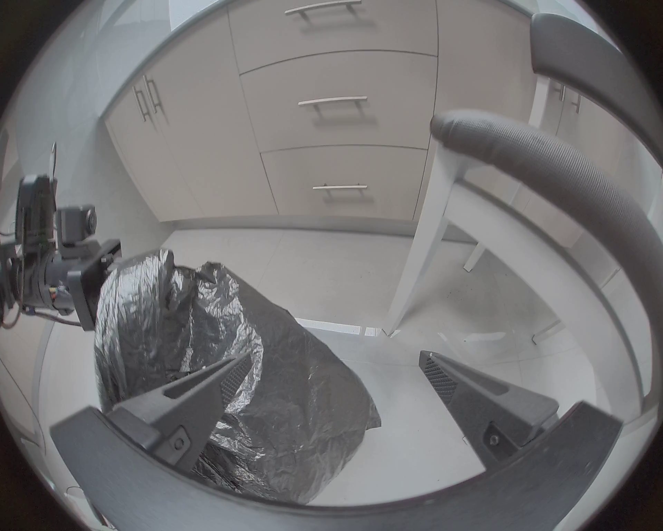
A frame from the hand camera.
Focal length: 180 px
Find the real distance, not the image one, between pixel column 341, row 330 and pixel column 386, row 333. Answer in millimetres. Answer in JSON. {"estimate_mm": 115}
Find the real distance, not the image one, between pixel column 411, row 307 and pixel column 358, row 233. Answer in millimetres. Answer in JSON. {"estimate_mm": 339}
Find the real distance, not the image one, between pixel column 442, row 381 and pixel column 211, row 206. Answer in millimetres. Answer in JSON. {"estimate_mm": 824}
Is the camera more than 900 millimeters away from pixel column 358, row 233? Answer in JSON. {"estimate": false}
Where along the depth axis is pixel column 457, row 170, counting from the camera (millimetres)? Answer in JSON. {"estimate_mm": 125}
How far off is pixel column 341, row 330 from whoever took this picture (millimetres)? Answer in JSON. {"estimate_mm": 446}
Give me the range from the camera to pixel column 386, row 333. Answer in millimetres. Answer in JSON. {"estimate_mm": 425}
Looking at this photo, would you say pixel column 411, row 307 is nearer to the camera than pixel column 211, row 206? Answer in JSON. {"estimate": true}
